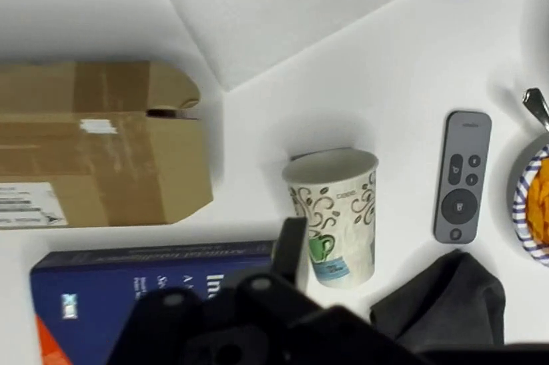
(1) Looking at the black remote control, how wide is it?
Options: 0.7 in | 1.2 in | 1.9 in
Solution: 1.9 in
(2) Can you tell me whether the dark cloth or the paper cup is closer to the camera?
Options: the dark cloth | the paper cup
Solution: the paper cup
(3) How far back from the lens is the black remote control?
Options: 10.3 in | 19.9 in
Solution: 19.9 in
(4) Estimate how far the chip bowl at (517,204) lies from the dark cloth at (447,305) in the physical scene.
Options: 7.8 in | 4.8 in
Solution: 4.8 in
